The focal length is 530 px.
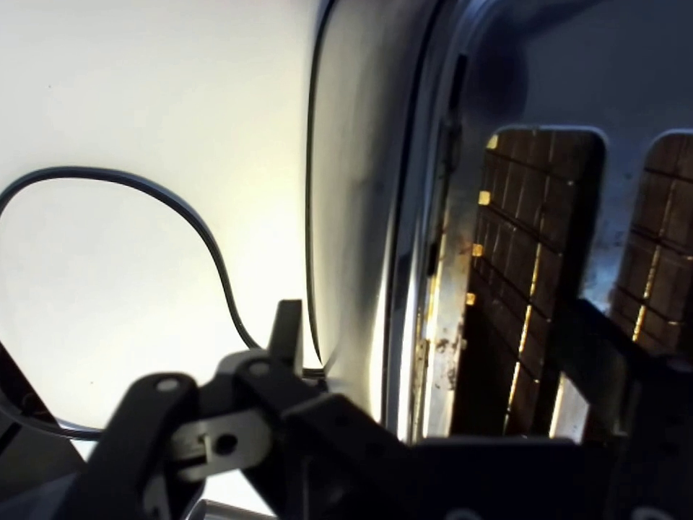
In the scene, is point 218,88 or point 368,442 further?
point 218,88

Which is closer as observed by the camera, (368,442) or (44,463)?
(368,442)

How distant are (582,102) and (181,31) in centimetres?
23.2

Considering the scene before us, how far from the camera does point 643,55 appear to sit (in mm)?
150

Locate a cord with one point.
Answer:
(74,172)

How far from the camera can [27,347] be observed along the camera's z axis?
357 mm

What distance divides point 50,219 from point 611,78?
12.44 inches

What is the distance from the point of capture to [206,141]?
31.9 cm

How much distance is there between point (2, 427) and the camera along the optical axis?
1134mm

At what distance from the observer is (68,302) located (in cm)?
34.8

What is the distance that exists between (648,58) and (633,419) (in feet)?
0.35

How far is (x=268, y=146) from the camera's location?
1.060ft

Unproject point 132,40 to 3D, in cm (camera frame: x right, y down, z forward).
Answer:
(-12.1, -12.4, 29.8)

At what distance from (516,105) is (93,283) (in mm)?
295

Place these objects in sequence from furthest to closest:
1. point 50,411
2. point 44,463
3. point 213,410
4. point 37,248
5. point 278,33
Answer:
point 44,463 → point 50,411 → point 37,248 → point 278,33 → point 213,410

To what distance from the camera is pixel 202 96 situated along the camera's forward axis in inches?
12.22

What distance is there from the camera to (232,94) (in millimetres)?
311

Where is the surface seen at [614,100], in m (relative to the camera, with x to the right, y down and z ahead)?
(0.076, -0.045, 0.153)
